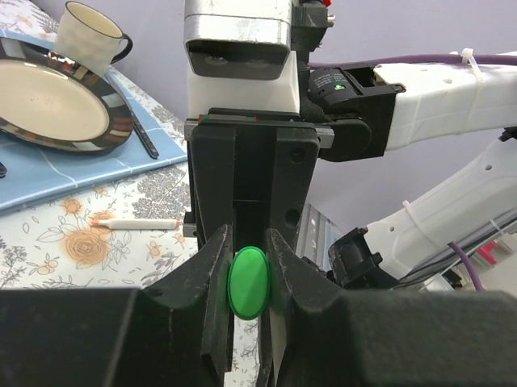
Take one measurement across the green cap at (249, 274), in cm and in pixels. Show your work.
Actual size ≈ 2.6 cm
Opposite edges: (249, 246), (249, 320)
Size in pixels = 320 - 246 = 74 px
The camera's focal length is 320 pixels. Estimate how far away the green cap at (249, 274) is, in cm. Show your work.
Distance = focal length * actual size / size in pixels = 320 * 2.6 / 74 = 11.2 cm
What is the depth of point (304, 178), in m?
0.158
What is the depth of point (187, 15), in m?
0.118
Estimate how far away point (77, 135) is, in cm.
41.4
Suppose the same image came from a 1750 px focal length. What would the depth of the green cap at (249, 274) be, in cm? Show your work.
Distance = focal length * actual size / size in pixels = 1750 * 2.6 / 74 = 61.5 cm
